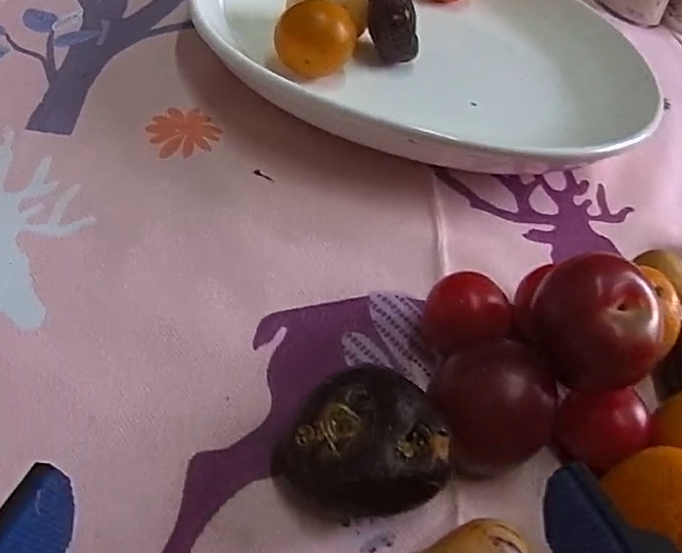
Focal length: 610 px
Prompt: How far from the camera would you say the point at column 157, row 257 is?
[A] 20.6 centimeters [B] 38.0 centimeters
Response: [A] 20.6 centimeters

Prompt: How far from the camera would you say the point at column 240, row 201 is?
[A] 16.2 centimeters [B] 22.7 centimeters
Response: [B] 22.7 centimeters

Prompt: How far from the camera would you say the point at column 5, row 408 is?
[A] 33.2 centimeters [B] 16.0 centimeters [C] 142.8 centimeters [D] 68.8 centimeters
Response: [B] 16.0 centimeters

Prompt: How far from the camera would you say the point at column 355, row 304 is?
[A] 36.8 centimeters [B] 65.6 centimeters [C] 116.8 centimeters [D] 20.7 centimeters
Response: [D] 20.7 centimeters

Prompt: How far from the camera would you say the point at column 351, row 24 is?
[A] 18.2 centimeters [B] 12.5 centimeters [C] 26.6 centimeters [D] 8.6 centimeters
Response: [C] 26.6 centimeters

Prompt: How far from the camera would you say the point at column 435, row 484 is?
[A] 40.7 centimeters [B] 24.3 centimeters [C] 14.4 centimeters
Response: [C] 14.4 centimeters

